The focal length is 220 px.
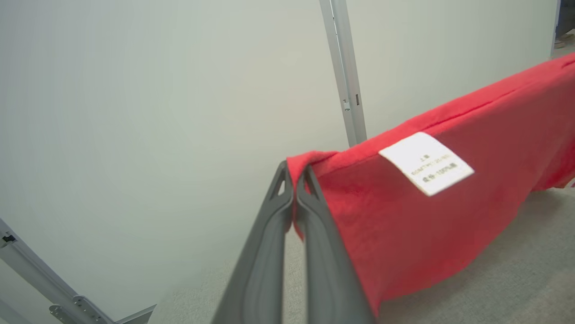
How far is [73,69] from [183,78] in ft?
0.751

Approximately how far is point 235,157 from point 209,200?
6.22 inches

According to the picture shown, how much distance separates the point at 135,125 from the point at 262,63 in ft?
1.168

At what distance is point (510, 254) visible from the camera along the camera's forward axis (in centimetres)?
27.3

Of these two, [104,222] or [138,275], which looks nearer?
[104,222]

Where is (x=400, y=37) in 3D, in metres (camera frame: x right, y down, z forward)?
(0.332, -0.346, 0.651)

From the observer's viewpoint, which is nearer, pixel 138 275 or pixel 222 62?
pixel 222 62

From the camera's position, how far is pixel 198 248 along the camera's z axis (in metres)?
0.699

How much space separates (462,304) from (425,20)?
74.2cm

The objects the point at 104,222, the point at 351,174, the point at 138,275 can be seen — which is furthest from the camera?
the point at 138,275

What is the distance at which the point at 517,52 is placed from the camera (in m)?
0.788

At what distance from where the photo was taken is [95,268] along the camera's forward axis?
631mm

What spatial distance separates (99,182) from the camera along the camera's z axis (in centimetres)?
56.1

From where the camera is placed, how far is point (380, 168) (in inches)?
4.72

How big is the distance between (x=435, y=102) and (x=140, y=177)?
963 mm

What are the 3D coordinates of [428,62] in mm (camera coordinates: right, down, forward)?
(451, -294, 703)

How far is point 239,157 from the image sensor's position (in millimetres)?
641

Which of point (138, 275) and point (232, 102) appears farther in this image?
point (138, 275)

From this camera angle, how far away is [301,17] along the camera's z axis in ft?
1.838

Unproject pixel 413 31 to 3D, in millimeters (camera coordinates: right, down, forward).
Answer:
(378, -367, 657)

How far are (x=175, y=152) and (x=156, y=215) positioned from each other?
0.206 m

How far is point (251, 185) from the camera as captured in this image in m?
0.679

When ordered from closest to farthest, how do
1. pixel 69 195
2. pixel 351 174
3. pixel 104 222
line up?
pixel 351 174, pixel 69 195, pixel 104 222
